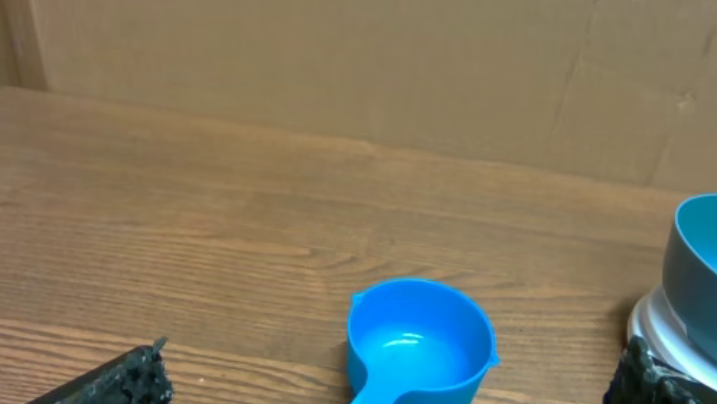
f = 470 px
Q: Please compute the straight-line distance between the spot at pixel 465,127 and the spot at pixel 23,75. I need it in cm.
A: I get 57.9 cm.
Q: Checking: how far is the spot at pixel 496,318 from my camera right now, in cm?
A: 34.7 cm from the camera.
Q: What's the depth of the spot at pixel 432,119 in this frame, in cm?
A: That's 59.4 cm.
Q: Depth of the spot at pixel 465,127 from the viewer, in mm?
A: Approximately 593 mm.
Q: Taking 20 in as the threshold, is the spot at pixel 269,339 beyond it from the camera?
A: No.
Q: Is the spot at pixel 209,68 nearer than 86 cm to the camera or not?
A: Yes.
